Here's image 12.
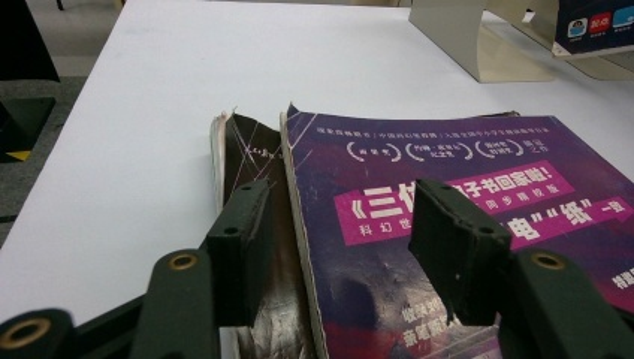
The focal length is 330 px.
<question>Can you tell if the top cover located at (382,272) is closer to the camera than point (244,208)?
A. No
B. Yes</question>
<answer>A</answer>
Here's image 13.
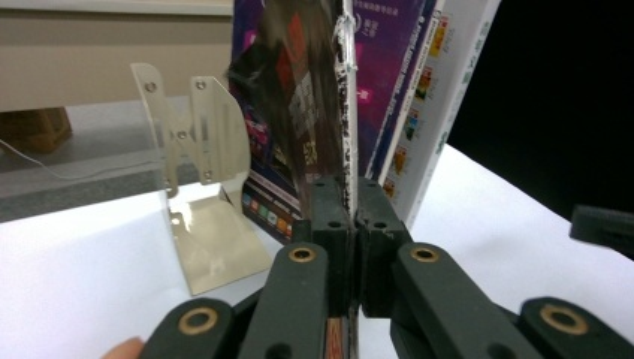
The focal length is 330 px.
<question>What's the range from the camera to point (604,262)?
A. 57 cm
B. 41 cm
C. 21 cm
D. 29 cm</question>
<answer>B</answer>
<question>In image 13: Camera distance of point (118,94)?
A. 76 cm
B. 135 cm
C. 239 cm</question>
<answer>B</answer>
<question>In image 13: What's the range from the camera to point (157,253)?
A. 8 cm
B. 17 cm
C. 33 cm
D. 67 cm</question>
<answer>C</answer>
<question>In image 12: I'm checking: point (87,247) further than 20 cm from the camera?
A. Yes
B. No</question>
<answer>B</answer>
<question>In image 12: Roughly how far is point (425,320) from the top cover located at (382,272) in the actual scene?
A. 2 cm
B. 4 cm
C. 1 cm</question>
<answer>A</answer>
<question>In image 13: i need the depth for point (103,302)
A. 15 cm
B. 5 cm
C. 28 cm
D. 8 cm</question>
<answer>C</answer>
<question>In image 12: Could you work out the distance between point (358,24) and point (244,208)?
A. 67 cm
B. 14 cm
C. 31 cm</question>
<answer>C</answer>
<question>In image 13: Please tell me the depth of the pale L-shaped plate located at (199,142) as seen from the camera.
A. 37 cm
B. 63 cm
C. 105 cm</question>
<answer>A</answer>
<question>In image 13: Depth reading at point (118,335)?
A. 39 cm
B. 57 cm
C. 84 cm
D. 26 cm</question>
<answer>D</answer>
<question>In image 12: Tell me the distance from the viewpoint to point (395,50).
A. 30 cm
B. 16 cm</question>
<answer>A</answer>
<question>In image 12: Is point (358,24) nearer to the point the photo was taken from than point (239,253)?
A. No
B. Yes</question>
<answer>A</answer>
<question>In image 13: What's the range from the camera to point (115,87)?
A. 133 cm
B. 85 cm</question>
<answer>A</answer>
